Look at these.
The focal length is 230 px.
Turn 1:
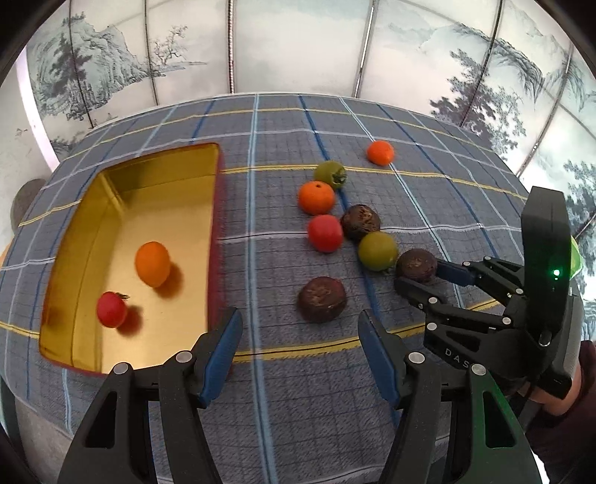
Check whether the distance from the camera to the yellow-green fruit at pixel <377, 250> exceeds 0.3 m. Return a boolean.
false
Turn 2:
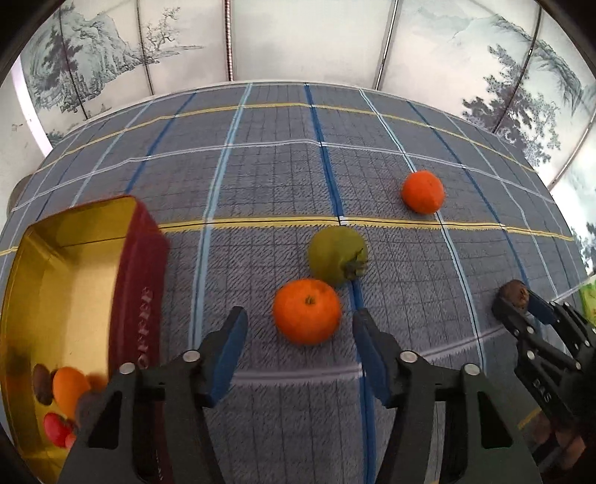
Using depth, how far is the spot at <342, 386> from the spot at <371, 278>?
about 0.075 m
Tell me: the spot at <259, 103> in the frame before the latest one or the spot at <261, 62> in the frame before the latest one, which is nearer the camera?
the spot at <259, 103> in the frame before the latest one
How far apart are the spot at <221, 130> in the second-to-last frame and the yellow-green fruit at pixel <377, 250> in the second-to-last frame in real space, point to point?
about 0.325 m
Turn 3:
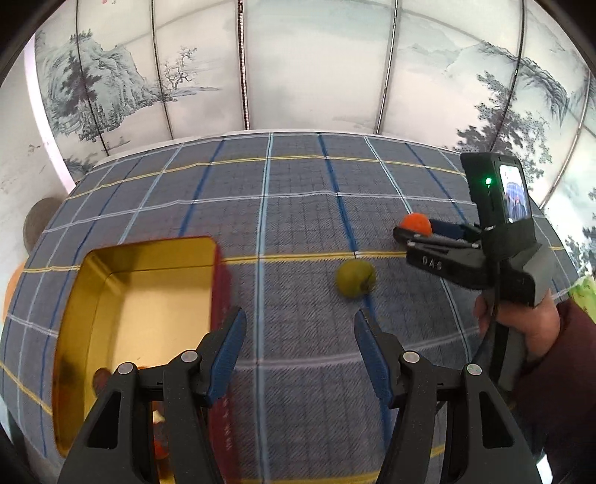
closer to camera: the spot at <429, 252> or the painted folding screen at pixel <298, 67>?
the spot at <429, 252>
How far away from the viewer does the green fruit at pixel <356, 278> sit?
about 0.194 m
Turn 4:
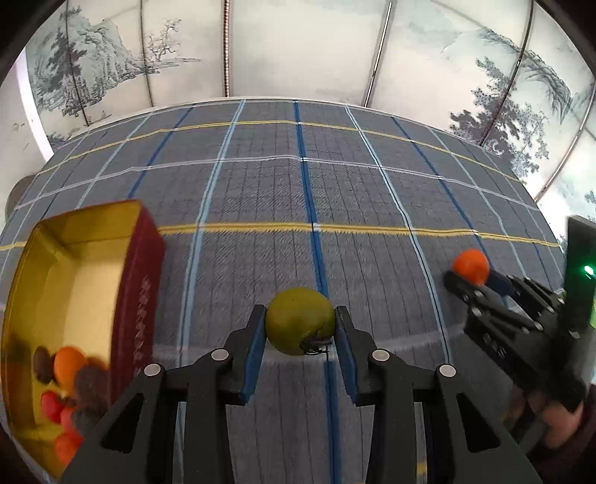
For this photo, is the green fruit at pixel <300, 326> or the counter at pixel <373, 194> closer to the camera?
the green fruit
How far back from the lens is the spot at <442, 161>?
about 0.324 m
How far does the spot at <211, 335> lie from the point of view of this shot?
about 0.143 m
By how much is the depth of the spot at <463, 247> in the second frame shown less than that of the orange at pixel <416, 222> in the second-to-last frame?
0.066 m
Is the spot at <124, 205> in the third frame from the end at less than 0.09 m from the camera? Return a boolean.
false
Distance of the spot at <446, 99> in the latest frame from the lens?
about 0.544 m
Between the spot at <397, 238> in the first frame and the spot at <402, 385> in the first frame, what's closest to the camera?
the spot at <402, 385> in the first frame
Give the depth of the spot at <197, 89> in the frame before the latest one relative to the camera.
about 0.681 m
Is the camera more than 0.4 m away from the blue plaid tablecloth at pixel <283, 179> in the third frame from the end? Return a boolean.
false
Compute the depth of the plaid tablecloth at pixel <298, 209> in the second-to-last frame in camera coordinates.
about 0.291 m
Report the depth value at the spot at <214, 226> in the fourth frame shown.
about 0.195 m
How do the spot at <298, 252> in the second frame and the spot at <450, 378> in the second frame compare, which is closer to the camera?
the spot at <450, 378> in the second frame
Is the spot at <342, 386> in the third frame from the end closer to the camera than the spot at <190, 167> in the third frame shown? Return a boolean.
true
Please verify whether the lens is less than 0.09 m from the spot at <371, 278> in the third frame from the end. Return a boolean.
false
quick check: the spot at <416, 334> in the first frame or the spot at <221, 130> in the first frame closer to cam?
the spot at <416, 334> in the first frame
